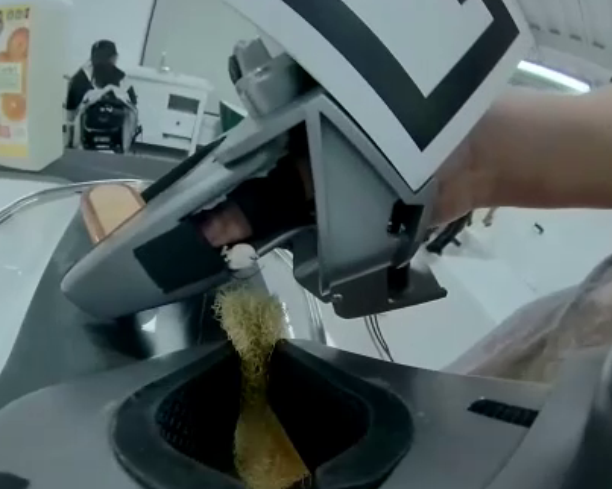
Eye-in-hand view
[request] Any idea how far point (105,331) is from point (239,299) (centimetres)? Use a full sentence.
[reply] The segment joining point (105,331) and point (239,299) has a length of 11.1 cm.
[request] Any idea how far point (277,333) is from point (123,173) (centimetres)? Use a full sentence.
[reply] The segment joining point (277,333) and point (123,173) has a length of 30.6 cm.
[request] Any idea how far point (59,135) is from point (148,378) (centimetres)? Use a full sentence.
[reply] The segment joining point (59,135) and point (148,378) has a length of 36.0 cm.
